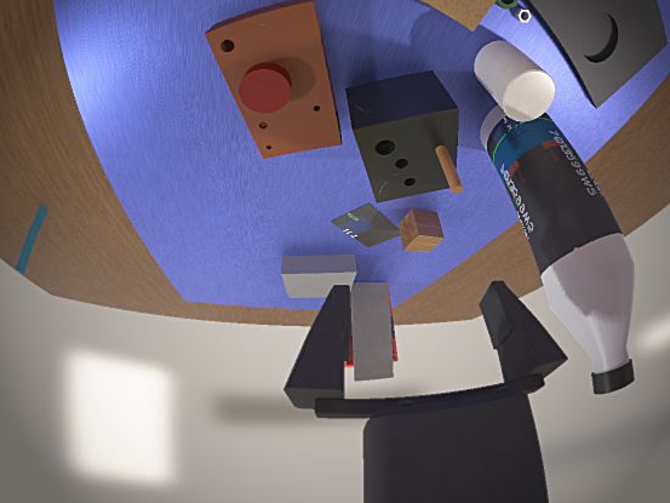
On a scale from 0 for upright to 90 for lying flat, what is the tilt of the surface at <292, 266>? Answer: 0°
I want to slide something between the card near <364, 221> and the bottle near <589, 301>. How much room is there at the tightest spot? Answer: 130mm
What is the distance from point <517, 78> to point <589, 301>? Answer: 130mm
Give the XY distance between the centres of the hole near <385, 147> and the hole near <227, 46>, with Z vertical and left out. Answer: 106mm
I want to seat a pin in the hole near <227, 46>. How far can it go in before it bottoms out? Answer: 12mm
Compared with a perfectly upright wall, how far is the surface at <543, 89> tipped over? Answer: 90°
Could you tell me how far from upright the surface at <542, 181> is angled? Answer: 0°
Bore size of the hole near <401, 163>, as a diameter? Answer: 9mm
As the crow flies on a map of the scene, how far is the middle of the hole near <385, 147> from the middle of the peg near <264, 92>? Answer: 76mm
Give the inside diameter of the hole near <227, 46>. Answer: 8mm
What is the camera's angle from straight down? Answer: 63°
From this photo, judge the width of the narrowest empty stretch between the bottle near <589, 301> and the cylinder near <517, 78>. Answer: 15mm
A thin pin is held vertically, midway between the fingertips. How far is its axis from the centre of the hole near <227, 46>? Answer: 117mm
